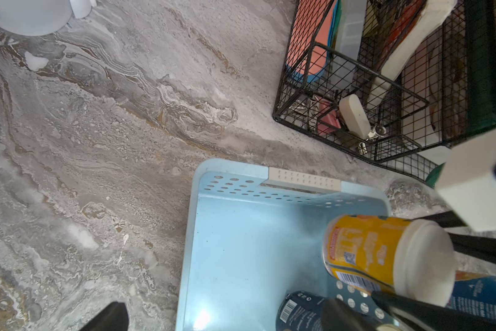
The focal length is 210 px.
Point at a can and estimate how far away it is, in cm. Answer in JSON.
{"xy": [381, 252], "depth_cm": 15.3}
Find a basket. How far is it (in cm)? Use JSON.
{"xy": [457, 90], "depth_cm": 26.7}
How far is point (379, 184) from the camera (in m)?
0.327
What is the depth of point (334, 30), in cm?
25.6
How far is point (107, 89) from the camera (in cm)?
23.3
